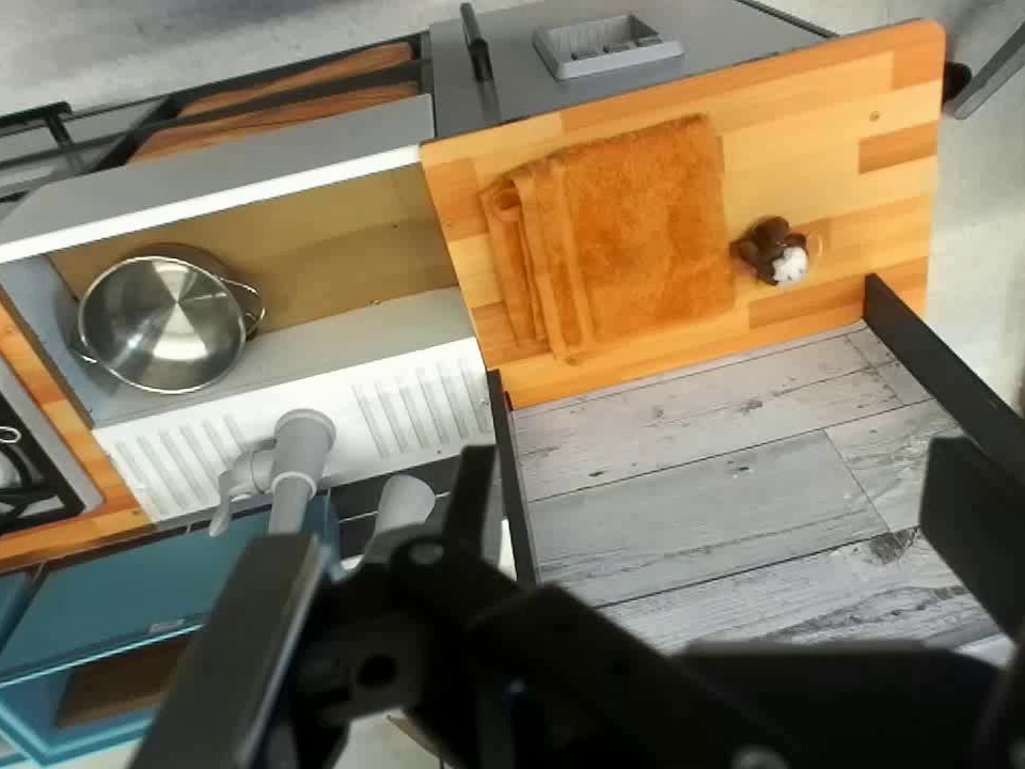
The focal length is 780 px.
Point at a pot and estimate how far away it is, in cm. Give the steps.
Pixel: (162, 323)
Endpoints: (139, 390), (187, 262)
Span in the image = sqrt((187 - 139)^2 + (390 - 262)^2) = 137 px
Actual span ≈ 11.3 cm
Depth = focal length * actual span / span in the image = 780 * 11.3 / 137 = 64.3 cm
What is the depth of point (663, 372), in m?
0.69
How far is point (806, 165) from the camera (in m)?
0.61
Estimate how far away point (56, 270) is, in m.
0.64
